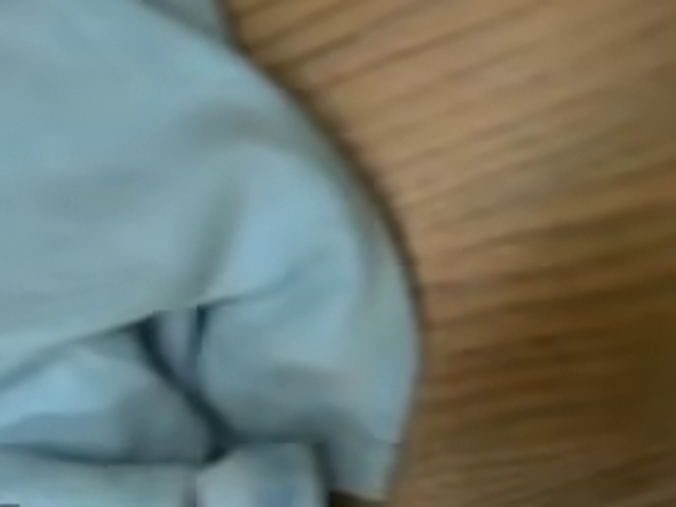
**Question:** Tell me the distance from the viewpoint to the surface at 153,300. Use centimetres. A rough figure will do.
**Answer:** 21 centimetres

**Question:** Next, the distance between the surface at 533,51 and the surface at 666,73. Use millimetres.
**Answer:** 34 millimetres

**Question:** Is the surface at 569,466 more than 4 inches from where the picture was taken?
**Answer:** yes

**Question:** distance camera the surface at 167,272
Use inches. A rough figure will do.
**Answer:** 8 inches

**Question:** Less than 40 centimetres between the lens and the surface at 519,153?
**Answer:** yes

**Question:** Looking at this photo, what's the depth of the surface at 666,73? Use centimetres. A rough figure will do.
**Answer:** 22 centimetres

